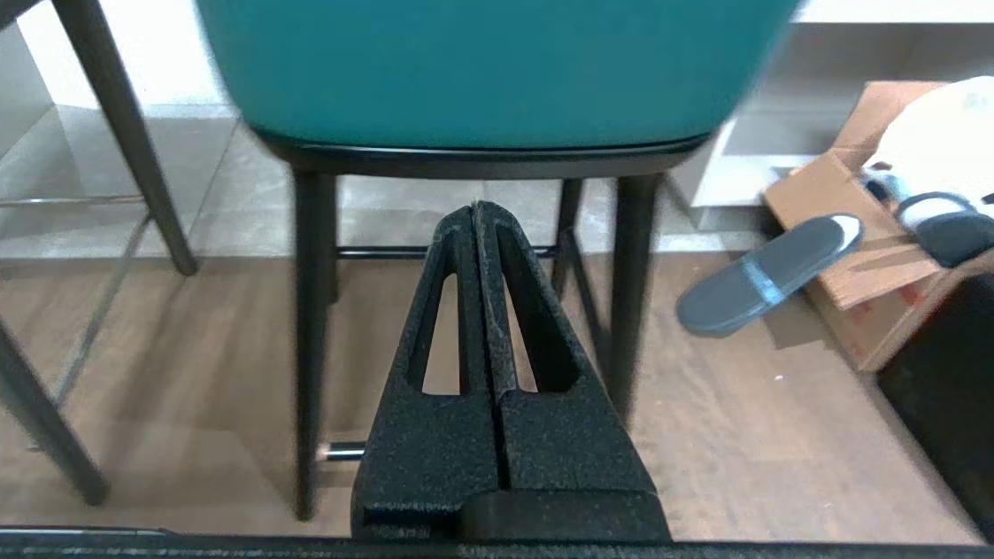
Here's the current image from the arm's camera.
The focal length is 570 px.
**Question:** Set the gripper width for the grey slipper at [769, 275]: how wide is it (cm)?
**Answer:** 10.0 cm

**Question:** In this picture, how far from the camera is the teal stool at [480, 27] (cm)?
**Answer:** 30.3 cm

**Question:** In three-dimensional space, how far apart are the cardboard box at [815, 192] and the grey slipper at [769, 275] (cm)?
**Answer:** 19.1 cm

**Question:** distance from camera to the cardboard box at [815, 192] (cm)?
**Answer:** 99.2 cm

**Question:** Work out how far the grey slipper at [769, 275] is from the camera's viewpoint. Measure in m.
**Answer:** 0.935 m

